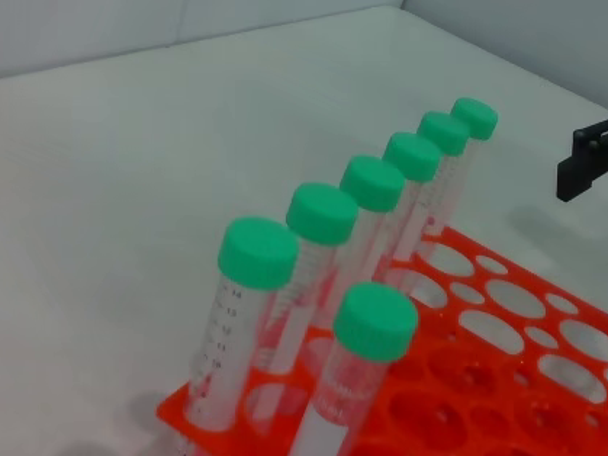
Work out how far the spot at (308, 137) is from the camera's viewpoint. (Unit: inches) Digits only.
23.3
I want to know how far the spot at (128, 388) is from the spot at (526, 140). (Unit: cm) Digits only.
47.6
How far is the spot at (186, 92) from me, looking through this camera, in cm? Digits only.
59.0
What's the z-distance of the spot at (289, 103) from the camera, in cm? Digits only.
62.8
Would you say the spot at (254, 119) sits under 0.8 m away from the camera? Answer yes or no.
Yes
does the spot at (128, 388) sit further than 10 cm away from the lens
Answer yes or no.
Yes
